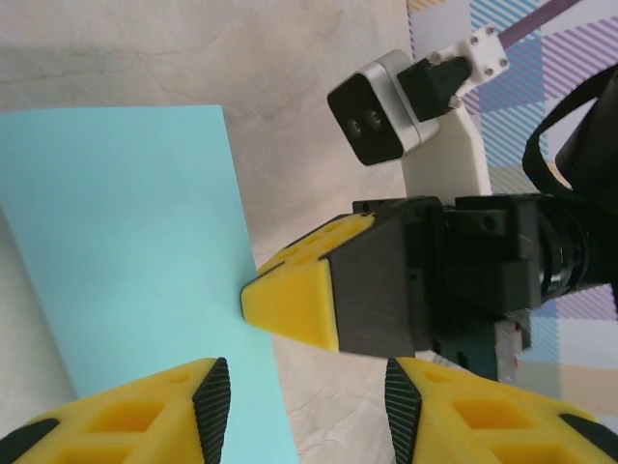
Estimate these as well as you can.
How far left or right, up or down, and forward or back must the fingertips move to reach the paper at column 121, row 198 (cm)? Round it.
Left by 6 cm / up by 3 cm / forward by 5 cm.
